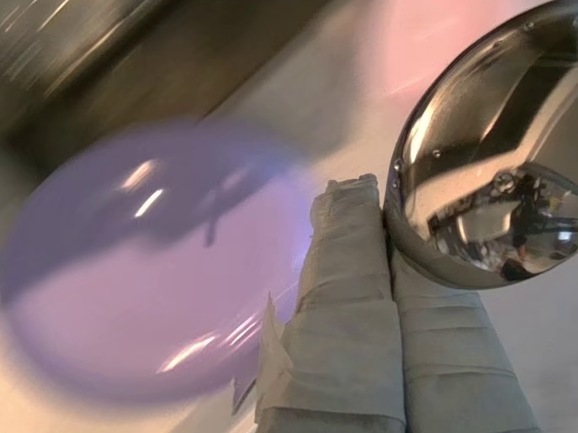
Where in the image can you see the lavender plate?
(139,277)

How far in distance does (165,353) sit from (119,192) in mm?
113

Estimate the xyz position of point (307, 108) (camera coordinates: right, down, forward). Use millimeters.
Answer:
(13, -73, 370)

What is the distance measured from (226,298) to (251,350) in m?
0.05

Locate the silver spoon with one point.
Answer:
(534, 143)

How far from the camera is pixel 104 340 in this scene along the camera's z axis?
0.34m

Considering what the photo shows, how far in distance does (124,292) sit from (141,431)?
0.13m

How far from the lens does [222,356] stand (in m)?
0.38

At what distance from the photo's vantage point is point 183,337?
36.1 centimetres

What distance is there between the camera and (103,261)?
1.061 feet

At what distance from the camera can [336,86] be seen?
0.37m

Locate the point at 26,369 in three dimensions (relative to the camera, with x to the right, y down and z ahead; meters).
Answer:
(-0.149, 0.087, 0.315)

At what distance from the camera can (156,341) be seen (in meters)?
0.35

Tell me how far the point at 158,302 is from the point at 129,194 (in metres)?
0.07

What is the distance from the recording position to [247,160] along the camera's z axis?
0.34 meters

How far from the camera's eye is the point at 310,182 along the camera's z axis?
36.7 cm
